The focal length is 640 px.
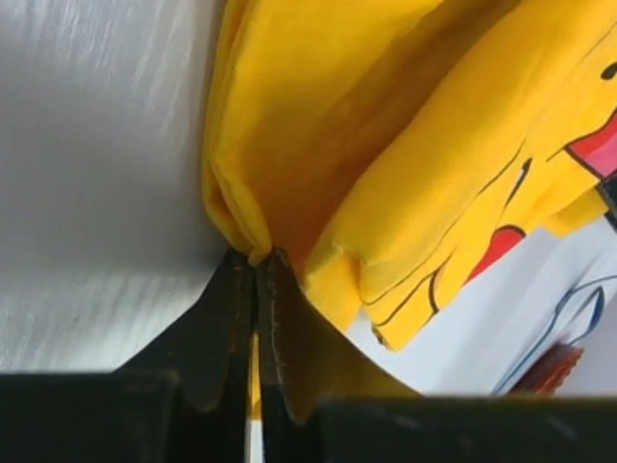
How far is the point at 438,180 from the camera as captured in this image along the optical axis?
0.460ft

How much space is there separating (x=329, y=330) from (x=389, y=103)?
2.55 inches

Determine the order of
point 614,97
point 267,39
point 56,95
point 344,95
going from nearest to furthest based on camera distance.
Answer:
point 56,95 < point 267,39 < point 344,95 < point 614,97

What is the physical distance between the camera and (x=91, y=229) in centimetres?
10.7

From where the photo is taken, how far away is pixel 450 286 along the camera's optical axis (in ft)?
0.738

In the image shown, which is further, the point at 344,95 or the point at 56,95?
the point at 344,95

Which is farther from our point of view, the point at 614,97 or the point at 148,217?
the point at 614,97

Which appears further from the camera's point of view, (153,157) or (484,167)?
(484,167)

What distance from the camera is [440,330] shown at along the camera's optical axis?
12.59 inches

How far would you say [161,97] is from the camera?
0.100 metres

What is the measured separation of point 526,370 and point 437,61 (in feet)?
1.855

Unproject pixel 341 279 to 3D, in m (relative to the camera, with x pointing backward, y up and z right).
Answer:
(-0.150, -0.011, 0.007)

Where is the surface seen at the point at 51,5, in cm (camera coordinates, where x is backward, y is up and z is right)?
(-7.7, 2.9, -3.3)

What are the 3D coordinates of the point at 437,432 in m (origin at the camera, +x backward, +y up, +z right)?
(-0.034, -0.010, 0.006)

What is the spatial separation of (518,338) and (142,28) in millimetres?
460

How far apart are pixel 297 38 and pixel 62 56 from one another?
4.4 cm

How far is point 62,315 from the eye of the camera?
11.5 centimetres

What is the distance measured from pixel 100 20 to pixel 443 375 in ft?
1.129

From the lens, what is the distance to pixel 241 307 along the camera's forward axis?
10.5cm

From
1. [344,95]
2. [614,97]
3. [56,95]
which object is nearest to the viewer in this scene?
[56,95]

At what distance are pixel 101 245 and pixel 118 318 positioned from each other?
0.075 feet

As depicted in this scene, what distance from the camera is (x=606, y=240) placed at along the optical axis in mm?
512

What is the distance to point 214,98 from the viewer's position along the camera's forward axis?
0.109 metres
